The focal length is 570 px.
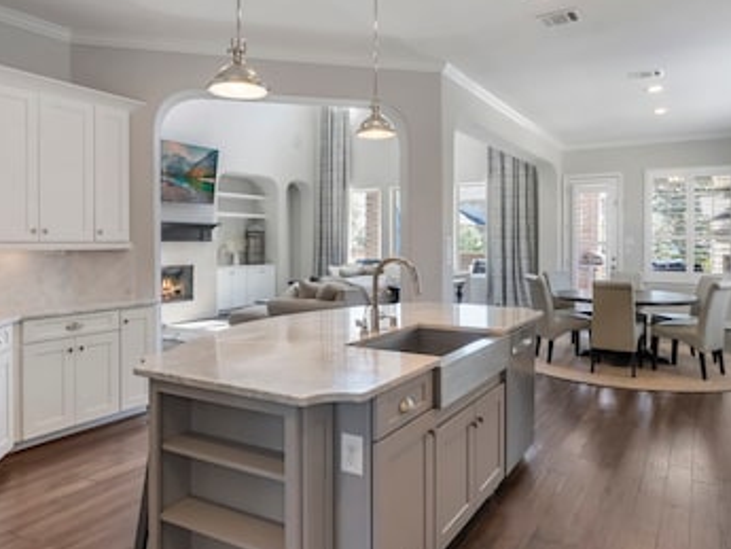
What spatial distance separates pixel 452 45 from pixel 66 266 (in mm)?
3384

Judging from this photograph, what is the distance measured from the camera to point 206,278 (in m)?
9.38

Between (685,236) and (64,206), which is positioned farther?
(685,236)

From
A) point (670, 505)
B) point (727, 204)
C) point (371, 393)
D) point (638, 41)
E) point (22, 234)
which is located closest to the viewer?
point (371, 393)

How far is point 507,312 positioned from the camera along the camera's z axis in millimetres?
3507

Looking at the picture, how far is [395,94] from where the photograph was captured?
4807 millimetres

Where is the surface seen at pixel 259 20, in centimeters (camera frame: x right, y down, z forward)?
(-75, -181, 390)

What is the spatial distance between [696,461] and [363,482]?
107 inches

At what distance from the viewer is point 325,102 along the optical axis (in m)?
4.75

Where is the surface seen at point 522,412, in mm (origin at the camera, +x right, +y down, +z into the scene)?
(914, 789, 3362)

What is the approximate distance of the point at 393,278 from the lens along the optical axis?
8.30 metres

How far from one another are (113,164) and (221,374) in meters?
2.78

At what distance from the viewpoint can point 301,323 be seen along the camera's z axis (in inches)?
124

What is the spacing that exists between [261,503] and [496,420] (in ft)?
4.56

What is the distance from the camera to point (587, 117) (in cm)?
712

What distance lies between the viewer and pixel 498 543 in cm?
267

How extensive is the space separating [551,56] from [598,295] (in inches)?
91.2

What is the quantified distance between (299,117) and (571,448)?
8560 mm

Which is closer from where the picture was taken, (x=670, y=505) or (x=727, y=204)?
(x=670, y=505)

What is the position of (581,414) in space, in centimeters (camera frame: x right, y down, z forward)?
(170, 108, 454)

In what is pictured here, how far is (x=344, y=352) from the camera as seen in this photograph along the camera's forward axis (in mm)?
2352

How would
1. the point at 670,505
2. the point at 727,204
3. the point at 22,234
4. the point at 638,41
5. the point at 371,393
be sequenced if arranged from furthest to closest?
the point at 727,204 → the point at 638,41 → the point at 22,234 → the point at 670,505 → the point at 371,393
